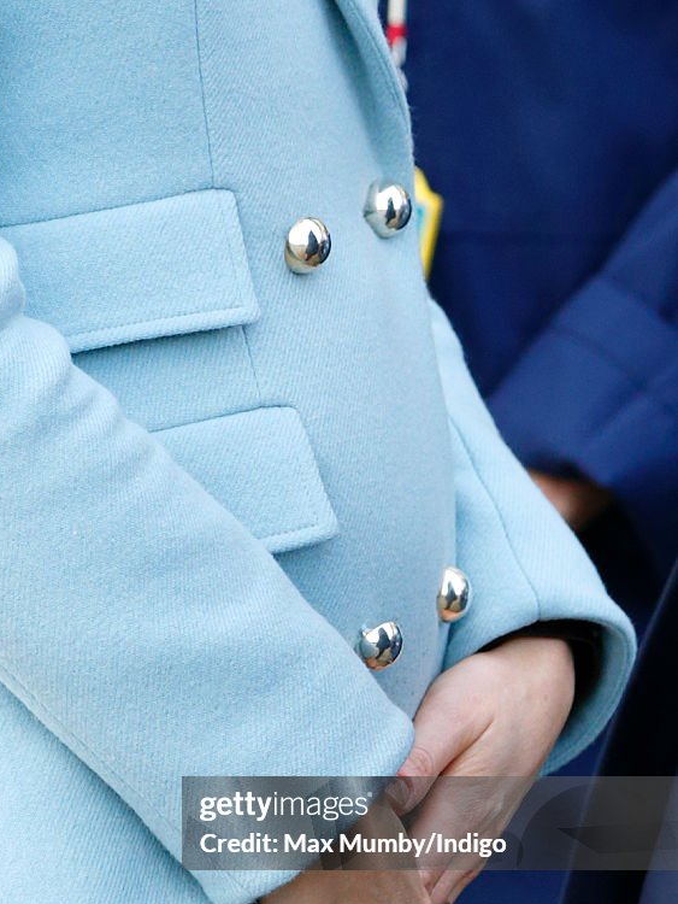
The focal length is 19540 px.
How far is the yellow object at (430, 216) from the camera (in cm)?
1034.6
